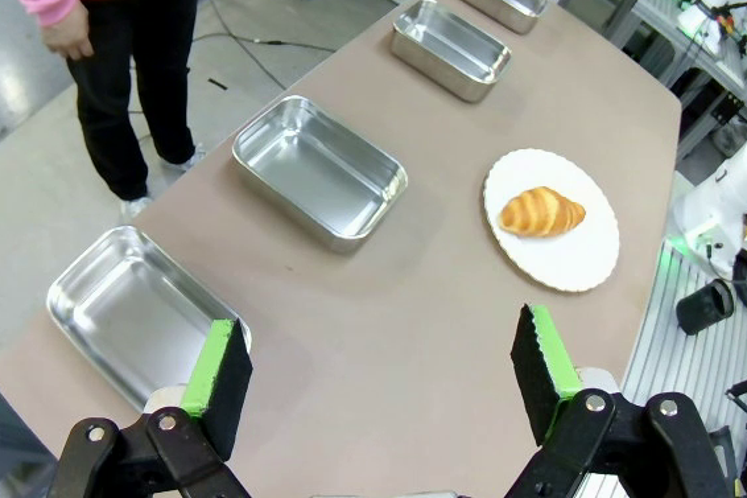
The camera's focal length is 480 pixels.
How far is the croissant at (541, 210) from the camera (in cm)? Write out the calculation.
Real size ≈ 6.6 cm
Opposite edges: (541, 186), (541, 237)
Size in the image = 237 − 186 = 51 px
Depth = focal length × real size ÷ size in the image = 480 × 6.6 ÷ 51 = 62.1 cm
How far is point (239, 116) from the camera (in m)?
1.742
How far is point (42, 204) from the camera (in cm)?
139.9
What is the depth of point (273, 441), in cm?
41.7
